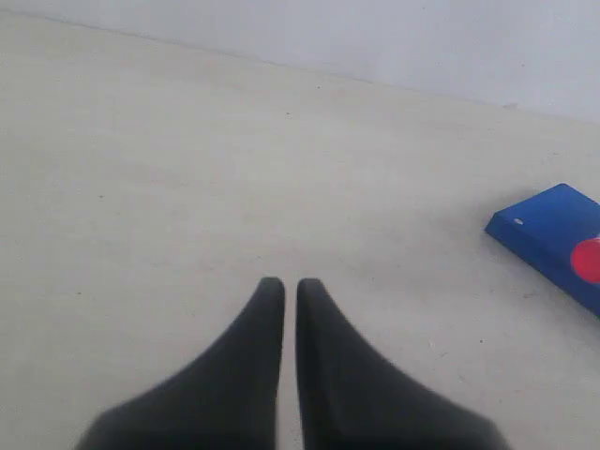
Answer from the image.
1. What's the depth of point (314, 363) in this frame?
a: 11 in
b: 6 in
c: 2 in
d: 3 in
d
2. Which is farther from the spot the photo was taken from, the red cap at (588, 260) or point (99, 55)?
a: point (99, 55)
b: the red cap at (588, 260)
a
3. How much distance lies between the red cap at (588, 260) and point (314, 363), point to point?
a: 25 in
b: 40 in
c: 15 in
c
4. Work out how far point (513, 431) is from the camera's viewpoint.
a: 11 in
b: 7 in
a
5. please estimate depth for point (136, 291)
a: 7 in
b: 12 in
b
